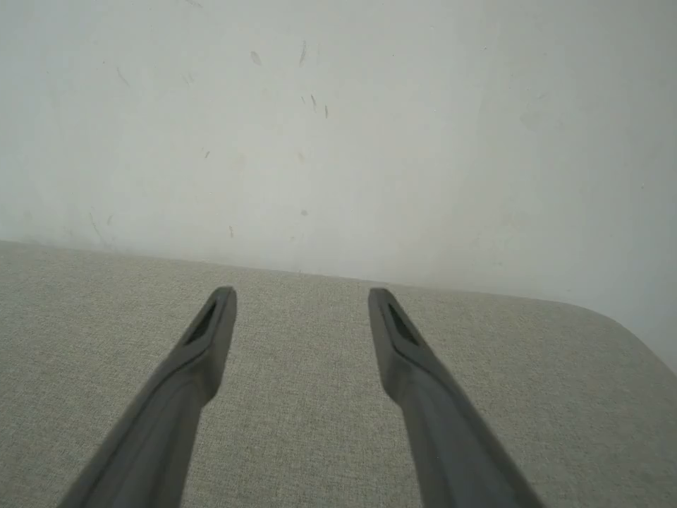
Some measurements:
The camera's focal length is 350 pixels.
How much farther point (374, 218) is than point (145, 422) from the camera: 19.2 in.
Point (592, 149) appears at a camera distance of 18.8 in.
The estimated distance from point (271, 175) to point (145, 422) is 19.4 in.
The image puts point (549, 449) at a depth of 10.5 in.
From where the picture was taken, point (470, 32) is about 16.6 in away.
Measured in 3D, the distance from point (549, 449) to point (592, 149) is 15.5 in.
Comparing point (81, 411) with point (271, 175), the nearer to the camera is point (81, 411).
